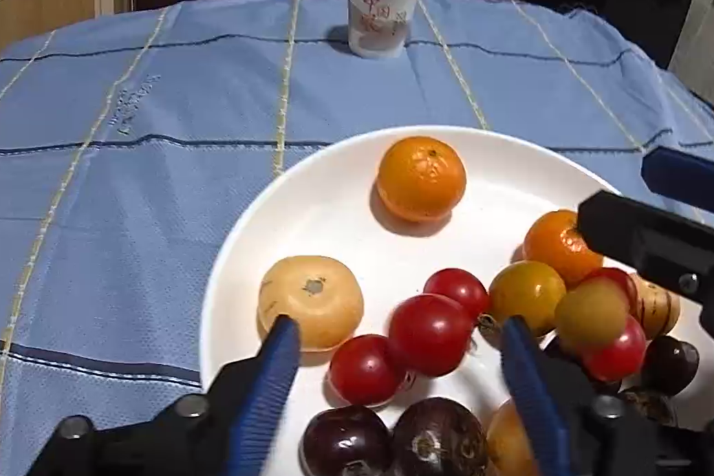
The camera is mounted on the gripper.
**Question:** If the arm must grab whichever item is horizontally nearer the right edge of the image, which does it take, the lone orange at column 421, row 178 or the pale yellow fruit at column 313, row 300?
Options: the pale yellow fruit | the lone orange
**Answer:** the lone orange

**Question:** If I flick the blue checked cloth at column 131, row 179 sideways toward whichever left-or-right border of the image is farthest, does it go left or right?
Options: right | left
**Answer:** right

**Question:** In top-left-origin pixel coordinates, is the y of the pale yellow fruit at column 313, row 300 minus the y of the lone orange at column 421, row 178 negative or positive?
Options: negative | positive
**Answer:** positive

